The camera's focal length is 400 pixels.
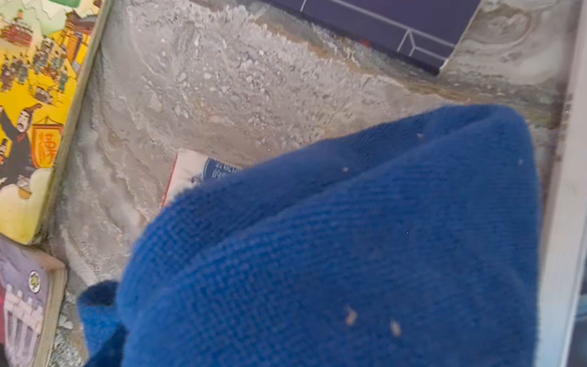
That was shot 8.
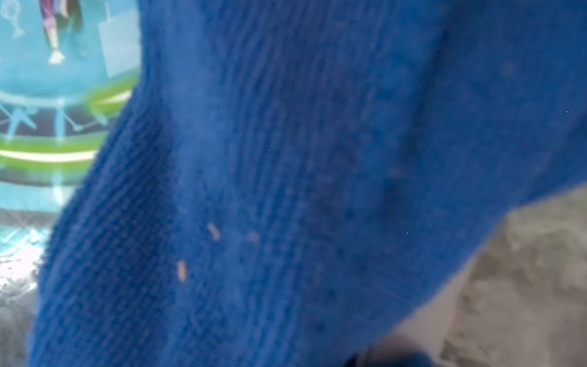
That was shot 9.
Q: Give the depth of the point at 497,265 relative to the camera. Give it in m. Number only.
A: 0.082
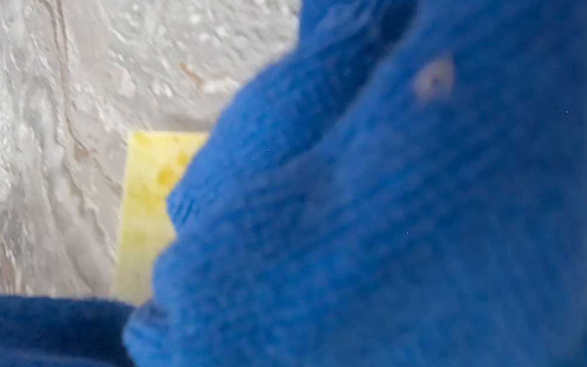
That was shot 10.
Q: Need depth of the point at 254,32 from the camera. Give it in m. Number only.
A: 0.122
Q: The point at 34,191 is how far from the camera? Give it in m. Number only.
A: 0.162
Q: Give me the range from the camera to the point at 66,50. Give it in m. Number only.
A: 0.164
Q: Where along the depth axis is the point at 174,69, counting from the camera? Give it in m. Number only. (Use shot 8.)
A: 0.232
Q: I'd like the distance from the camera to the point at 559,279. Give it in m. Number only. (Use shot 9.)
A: 0.080
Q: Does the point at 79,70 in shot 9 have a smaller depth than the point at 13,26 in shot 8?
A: yes
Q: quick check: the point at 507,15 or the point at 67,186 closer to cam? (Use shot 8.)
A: point at 507,15
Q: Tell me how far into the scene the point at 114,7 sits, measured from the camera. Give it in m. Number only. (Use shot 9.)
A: 0.075
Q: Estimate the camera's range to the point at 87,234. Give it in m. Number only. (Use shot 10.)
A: 0.142
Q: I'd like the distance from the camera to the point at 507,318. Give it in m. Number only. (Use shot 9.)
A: 0.082
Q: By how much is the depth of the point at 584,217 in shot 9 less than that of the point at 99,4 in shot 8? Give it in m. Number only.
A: 0.160
